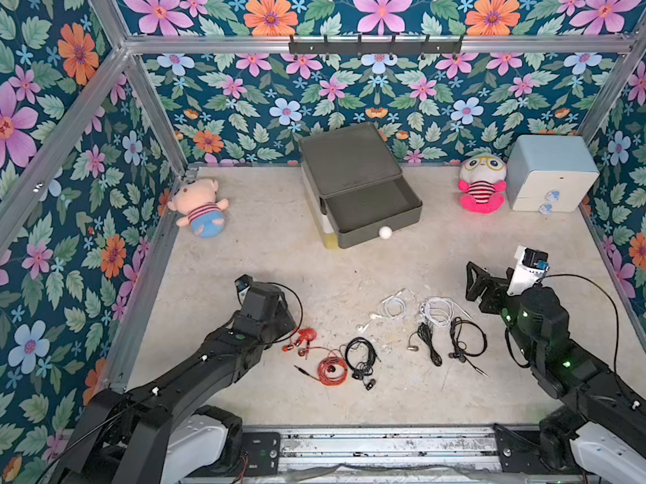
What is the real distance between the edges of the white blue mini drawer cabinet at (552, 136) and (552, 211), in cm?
20.0
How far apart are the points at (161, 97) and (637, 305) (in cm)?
131.8
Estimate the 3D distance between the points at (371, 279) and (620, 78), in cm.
79.8
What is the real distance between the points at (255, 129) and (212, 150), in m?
0.165
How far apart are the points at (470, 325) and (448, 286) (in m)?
0.107
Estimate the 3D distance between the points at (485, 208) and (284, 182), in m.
0.569
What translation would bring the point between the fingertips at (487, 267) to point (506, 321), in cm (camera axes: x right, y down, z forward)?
-0.6, 7.5, -12.1
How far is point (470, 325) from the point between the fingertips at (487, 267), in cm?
16.7
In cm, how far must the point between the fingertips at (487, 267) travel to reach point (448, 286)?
17.3
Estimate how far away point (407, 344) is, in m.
0.883
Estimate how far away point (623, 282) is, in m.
1.032
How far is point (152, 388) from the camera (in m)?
0.488
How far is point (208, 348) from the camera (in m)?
0.601
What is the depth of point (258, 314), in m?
0.695
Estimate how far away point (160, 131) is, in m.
1.133
